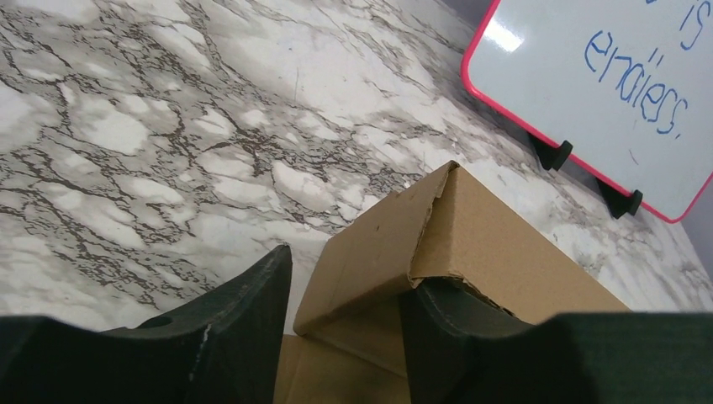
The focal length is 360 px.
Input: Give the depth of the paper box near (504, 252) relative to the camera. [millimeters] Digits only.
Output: 119
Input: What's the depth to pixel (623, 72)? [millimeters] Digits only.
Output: 381
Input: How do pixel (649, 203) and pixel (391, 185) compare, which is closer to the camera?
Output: pixel (391, 185)
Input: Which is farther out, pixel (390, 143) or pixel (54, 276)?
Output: pixel (390, 143)
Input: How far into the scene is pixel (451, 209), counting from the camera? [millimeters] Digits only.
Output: 114
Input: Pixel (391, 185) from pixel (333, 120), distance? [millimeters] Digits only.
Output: 58
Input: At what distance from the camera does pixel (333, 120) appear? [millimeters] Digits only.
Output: 241
